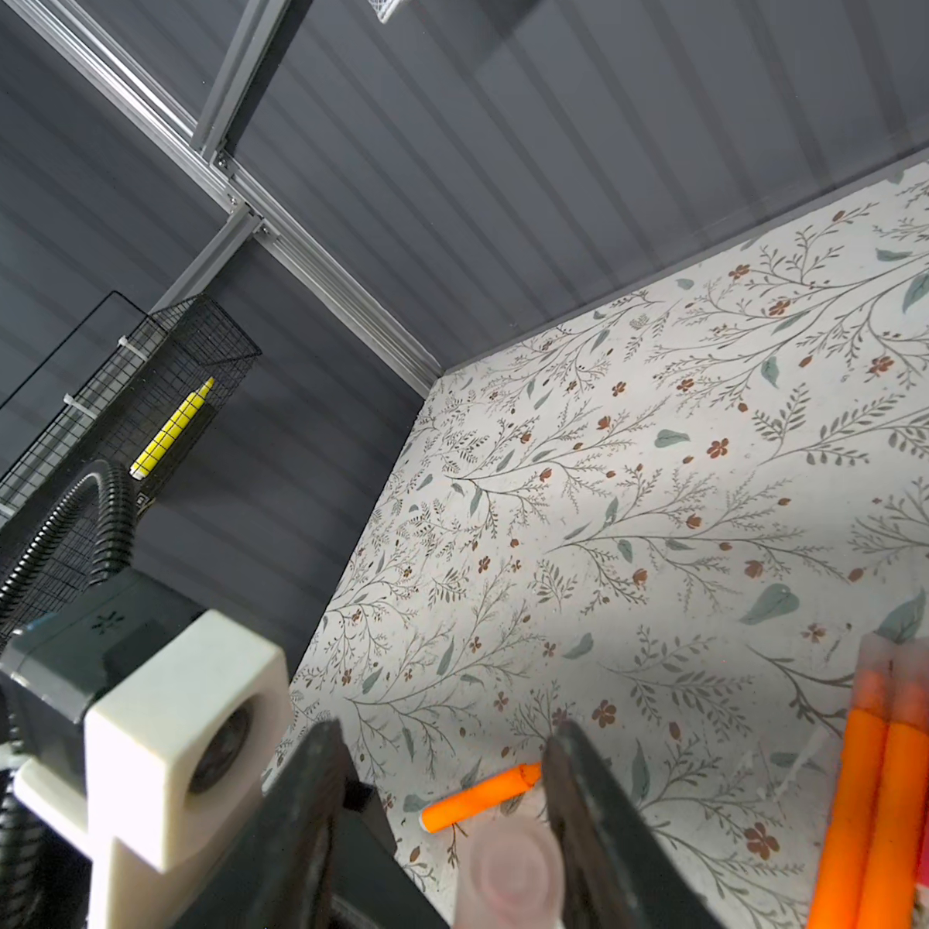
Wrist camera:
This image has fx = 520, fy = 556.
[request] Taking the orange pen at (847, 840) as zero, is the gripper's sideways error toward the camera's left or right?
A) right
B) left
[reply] B)
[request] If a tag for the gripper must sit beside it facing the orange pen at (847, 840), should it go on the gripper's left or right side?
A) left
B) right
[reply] B)
